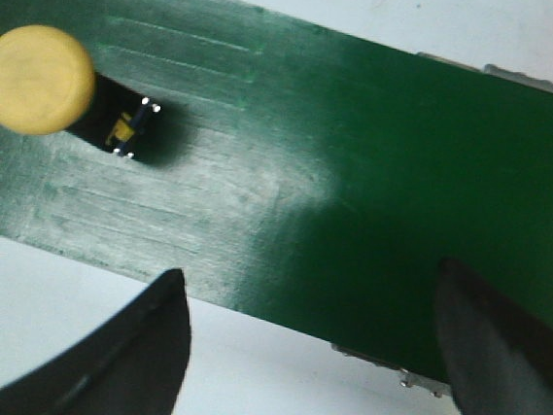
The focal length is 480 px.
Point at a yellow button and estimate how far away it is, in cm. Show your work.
Position in the image: (46, 67)
Edge pixels: (47, 26), (47, 133)
Size in the image = 133 - 26 = 107 px
Physical size ≈ 3.1 cm
Depth = focal length · physical size / size in the image = 480 · 3.1 / 107 = 13.9 cm
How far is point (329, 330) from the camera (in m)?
0.225
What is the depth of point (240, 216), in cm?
22.9
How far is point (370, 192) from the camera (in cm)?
23.1
